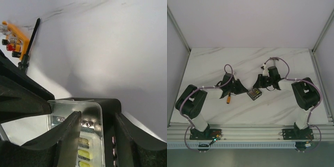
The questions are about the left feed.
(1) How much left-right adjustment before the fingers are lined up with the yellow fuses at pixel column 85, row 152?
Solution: Left by 0.009 m
